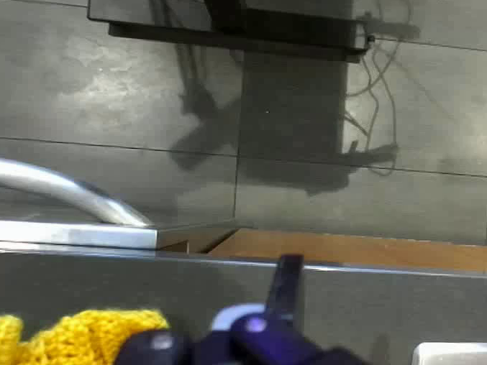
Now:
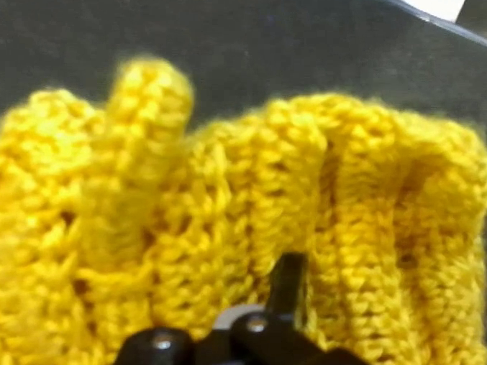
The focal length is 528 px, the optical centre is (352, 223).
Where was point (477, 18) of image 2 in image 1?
[329, 185]
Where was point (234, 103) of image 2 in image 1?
[42, 325]
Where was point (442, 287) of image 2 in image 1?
out of view
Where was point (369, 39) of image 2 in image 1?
[94, 279]
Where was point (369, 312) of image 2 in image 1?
out of view
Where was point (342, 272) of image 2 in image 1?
out of view
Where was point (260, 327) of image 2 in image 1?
on the gripper
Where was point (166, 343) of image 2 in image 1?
on the gripper
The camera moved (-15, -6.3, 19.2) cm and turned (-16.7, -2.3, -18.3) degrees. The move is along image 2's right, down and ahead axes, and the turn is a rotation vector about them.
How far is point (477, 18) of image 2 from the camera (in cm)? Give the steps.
Same point in image 1: (329, 185)
Lens distortion: small
Corrected for the turn = (329, 185) rotated by (16.7, 2.3, 18.3) degrees = (389, 23)
Parallax in x = 389 - 477 = -88 px
Pixels from centre = 389 - 352 = 37 px
Depth = (focal length · move right - pixels from centre · move ahead) / parallax = (528 · (-15) - 37 · 19.2) / (-88) = (-7920 - 710.4) / (-88) = -8630.4 / (-88) = 98.1 cm
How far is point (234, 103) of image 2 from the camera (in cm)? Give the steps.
Same point in image 1: (42, 325)
Lens distortion: small
Corrected for the turn = (42, 325) rotated by (16.7, 2.3, 18.3) degrees = (74, 73)
Parallax in x = 74 - 234 = -160 px
Pixels from centre = 74 - 352 = -278 px
Depth = (focal length · move right - pixels from centre · move ahead) / parallax = (528 · (-15) - (-278) · 19.2) / (-160) = (-7920 - (-5337.6)) / (-160) = -2582.4 / (-160) = 16.1 cm
